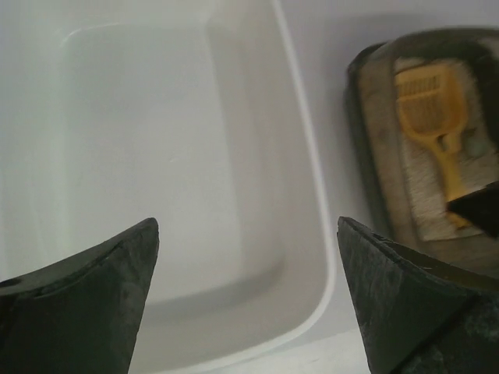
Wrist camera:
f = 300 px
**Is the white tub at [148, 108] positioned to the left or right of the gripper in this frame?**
left

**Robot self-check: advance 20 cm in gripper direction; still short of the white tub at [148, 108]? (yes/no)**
yes

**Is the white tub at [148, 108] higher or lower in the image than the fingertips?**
higher

